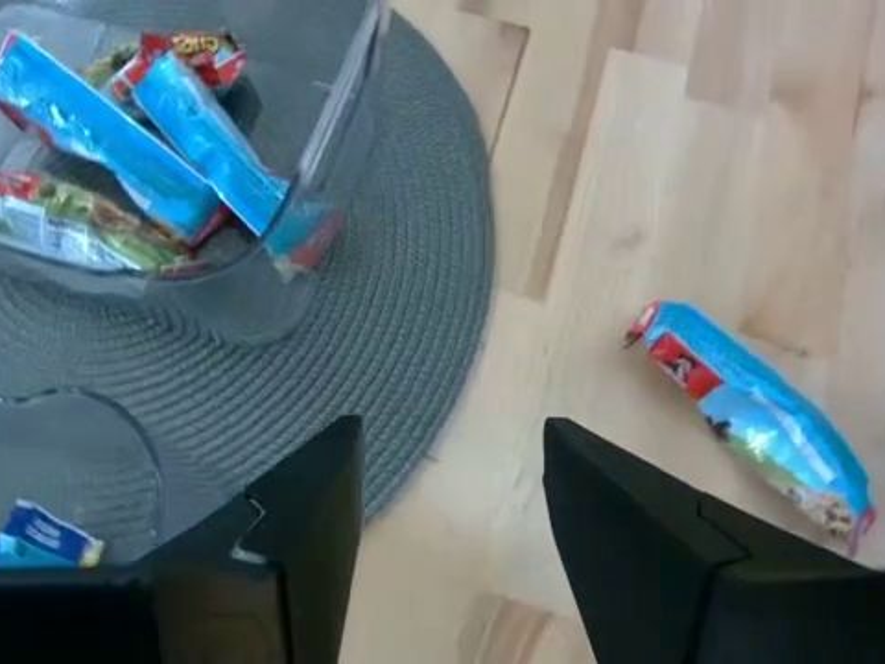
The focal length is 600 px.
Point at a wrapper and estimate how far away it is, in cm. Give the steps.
Position in the image: (769, 425)
Opposite edges: (731, 451), (788, 385)
Span in the image = √((788 − 731)² + (451 − 385)²) = 87 px
Actual span ≈ 3.5 cm
Distance from the camera = focal length × actual span ÷ span in the image = 600 × 3.5 ÷ 87 = 24.1 cm
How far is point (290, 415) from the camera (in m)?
0.261
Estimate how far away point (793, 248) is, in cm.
28.7
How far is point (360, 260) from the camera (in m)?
0.284
